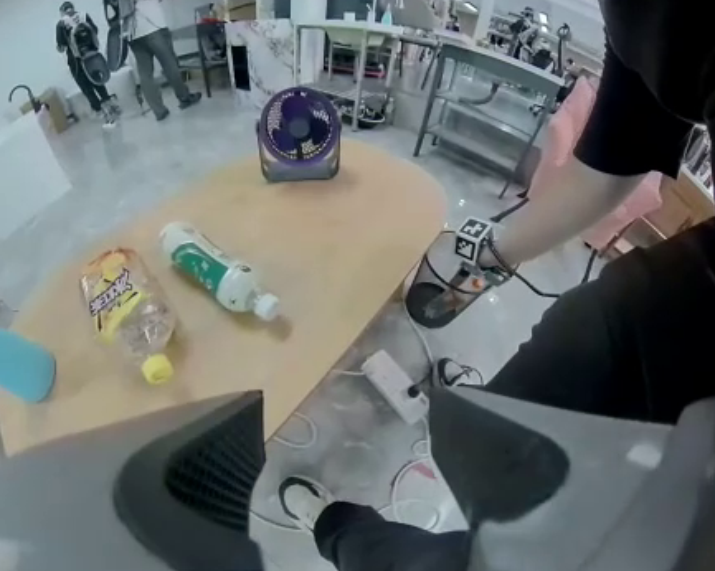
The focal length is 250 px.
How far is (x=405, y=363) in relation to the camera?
778mm

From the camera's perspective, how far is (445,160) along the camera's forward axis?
64.08 inches

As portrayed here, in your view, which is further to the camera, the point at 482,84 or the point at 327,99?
the point at 482,84

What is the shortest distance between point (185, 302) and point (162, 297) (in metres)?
0.042

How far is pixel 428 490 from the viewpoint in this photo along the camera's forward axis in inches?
22.33

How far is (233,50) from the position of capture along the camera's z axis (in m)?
1.533

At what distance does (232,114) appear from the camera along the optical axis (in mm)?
1818

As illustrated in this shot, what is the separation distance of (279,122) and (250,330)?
1.260 ft

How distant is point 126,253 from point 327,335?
0.964 ft

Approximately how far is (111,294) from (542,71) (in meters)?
1.726

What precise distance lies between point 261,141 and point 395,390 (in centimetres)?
70.1

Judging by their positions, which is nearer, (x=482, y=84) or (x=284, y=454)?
(x=284, y=454)

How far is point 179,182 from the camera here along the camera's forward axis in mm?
1164

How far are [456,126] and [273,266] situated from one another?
1.898m

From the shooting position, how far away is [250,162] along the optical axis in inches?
20.68

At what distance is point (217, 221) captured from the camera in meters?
0.403

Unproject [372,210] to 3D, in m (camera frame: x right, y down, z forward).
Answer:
(0.030, -0.146, 0.470)

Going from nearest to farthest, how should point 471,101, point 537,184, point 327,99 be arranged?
point 327,99 → point 537,184 → point 471,101

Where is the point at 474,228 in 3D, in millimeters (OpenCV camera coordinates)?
(264, -125, 525)

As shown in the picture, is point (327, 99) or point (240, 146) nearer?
point (327, 99)

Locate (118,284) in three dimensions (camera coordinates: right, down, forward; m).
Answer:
(-0.282, 0.003, 0.223)

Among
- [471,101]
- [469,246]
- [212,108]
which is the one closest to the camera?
[469,246]

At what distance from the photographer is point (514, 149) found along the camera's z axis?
4.755 feet
